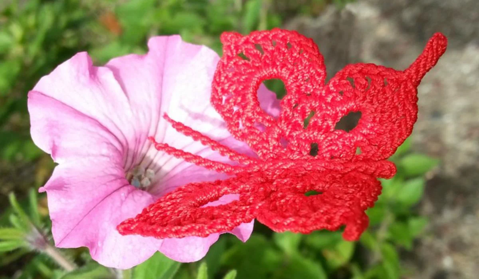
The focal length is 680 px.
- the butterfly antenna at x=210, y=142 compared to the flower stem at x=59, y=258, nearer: butterfly antenna
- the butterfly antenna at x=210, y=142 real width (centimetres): 0.2
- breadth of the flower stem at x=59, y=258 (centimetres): 0.3
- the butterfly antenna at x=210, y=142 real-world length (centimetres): 2.5
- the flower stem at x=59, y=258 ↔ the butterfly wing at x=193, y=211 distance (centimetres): 7.1
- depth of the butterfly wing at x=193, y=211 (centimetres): 15.4
